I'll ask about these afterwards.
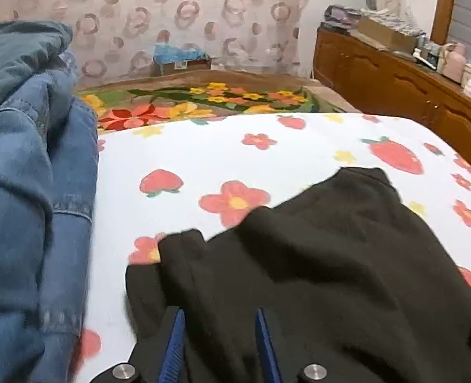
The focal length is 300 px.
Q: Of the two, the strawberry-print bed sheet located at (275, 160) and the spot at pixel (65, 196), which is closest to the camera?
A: the spot at pixel (65, 196)
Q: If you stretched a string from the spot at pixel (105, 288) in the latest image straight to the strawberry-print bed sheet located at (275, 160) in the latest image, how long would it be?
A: 17.8 cm
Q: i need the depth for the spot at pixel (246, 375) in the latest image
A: 10.9 cm
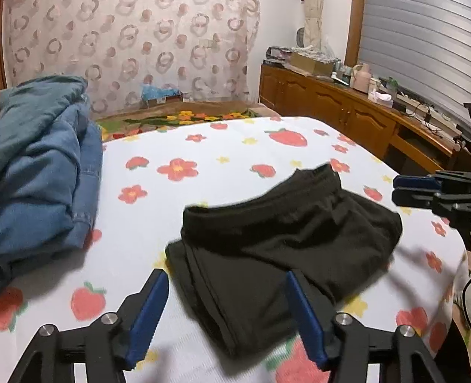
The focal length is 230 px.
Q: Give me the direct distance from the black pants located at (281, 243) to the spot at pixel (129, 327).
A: 13.1 cm
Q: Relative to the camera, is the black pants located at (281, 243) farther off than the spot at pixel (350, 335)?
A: yep
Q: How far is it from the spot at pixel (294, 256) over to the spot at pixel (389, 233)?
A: 10.7 cm
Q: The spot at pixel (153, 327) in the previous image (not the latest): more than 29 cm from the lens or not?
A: nope
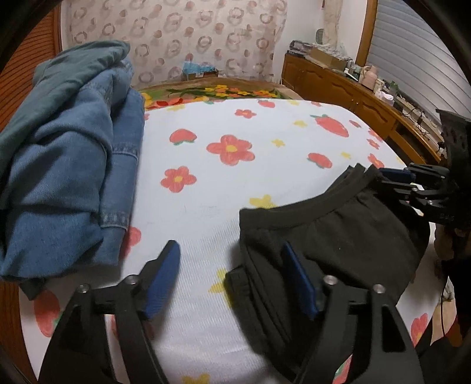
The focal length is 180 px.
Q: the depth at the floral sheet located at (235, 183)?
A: 16.8 cm
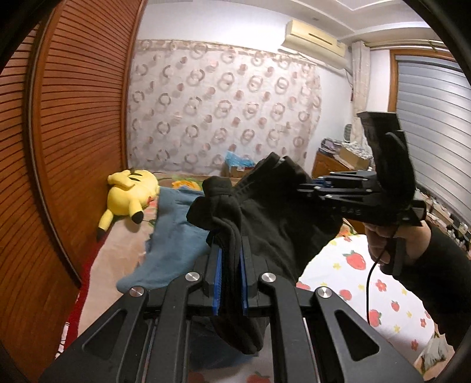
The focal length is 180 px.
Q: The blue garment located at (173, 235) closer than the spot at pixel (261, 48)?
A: yep
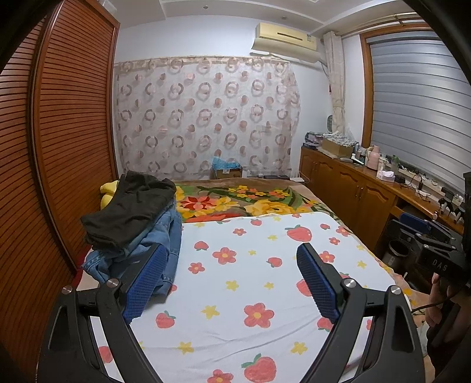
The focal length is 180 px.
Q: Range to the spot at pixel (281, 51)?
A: 151.1 cm
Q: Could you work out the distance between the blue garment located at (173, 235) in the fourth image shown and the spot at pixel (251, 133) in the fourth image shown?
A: 180.6 cm
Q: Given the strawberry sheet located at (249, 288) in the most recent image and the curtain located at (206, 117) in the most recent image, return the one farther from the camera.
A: the curtain
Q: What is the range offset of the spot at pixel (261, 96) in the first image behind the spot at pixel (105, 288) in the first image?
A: 98.2 cm
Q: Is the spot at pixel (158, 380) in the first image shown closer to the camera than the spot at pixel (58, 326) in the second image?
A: yep
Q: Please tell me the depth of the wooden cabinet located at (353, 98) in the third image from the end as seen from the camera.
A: 99.8 cm
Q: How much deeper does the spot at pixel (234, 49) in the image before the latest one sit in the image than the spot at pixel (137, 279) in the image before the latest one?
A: 120.9 cm
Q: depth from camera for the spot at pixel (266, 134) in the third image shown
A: 22.6 cm
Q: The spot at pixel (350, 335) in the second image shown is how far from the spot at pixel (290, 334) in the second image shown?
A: 9.1 cm
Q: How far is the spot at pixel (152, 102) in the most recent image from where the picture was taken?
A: 163.3 cm
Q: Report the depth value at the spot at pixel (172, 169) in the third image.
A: 17.4 cm
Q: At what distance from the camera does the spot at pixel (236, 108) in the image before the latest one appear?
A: 169.7 cm
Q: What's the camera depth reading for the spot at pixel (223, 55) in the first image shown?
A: 179.5 cm
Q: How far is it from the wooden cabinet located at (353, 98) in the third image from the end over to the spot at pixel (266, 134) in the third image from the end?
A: 135.7 cm
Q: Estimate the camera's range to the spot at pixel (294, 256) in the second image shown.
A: 16.7 cm
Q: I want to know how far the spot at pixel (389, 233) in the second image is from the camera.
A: 18.5 cm
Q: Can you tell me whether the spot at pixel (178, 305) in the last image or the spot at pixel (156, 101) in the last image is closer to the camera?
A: the spot at pixel (178, 305) in the last image
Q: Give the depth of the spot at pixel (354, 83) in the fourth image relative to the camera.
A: 146.9 cm
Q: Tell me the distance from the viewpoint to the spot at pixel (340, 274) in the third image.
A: 10.7 cm
